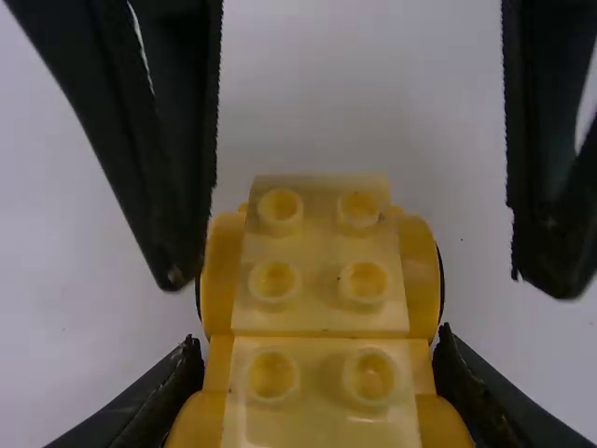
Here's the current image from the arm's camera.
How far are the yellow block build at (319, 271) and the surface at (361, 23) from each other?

I get 0.186 metres.

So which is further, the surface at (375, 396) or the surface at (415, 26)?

The farther one is the surface at (415, 26).

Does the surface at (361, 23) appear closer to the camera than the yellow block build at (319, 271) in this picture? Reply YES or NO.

NO

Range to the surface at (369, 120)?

0.160 metres from the camera.

